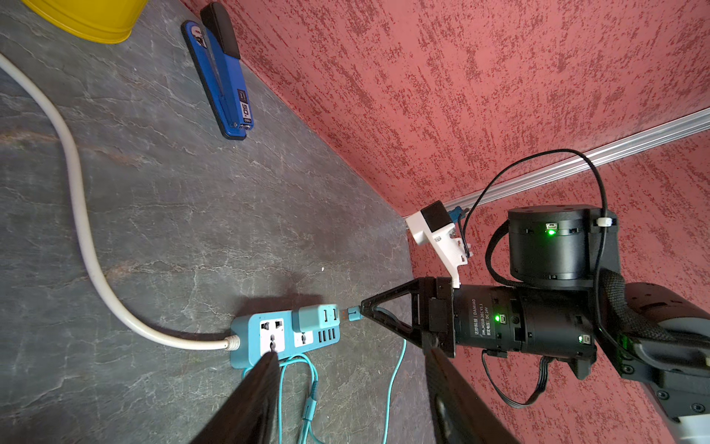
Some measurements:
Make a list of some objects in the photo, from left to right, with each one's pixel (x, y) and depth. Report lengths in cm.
- white power cable: [92, 266], 18.7 cm
- blue stapler: [212, 46], 32.0 cm
- blue power strip: [257, 332], 26.7 cm
- light blue USB cable: [306, 430], 30.7 cm

